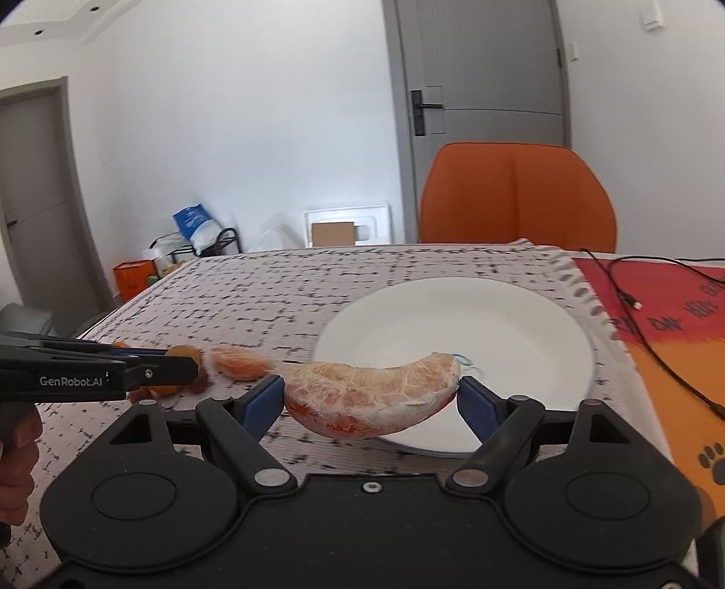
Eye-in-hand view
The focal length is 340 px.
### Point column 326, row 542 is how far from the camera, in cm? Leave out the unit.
4.1

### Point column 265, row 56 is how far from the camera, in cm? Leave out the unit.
140.9

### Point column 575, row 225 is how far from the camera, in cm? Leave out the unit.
66.3

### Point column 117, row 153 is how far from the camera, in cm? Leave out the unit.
178.3

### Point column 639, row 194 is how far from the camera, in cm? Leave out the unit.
82.5

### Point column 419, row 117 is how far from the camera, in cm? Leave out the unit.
144.0

